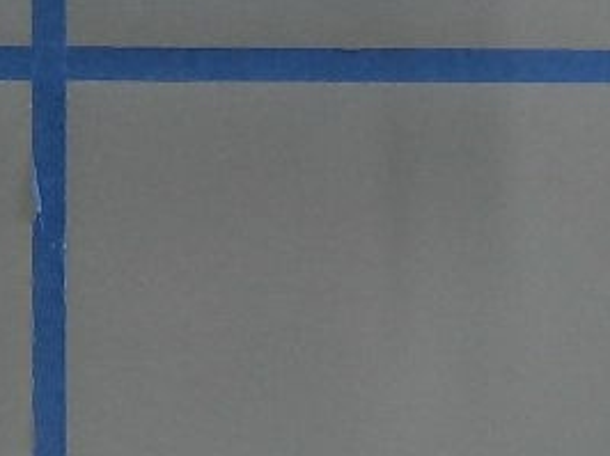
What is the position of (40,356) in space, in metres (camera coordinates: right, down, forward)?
(-0.079, 0.038, 0.311)

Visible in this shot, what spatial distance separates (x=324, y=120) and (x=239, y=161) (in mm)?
29

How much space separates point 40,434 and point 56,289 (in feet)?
0.144

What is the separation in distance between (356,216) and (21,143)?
103 millimetres

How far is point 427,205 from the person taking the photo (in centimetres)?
33.0

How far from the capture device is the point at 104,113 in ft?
1.042

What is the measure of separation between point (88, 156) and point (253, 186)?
51 mm

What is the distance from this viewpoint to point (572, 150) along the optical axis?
33.8 centimetres

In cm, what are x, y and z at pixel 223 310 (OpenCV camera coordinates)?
(-2.5, 2.5, 31.9)

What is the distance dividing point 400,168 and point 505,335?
61mm

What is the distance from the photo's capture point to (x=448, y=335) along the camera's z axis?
0.329 metres

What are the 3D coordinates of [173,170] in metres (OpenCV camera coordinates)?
(-0.040, -0.017, 0.319)

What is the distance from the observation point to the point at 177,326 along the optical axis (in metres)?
0.317

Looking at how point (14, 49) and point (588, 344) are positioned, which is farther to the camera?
point (588, 344)

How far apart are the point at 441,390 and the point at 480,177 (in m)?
0.066

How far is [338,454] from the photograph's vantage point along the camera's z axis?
1.058 feet

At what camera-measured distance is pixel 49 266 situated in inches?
12.30

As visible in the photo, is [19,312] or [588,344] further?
[588,344]

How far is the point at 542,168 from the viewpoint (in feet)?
1.103

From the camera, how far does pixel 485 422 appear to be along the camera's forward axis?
1.082 feet

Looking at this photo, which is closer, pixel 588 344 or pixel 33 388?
pixel 33 388
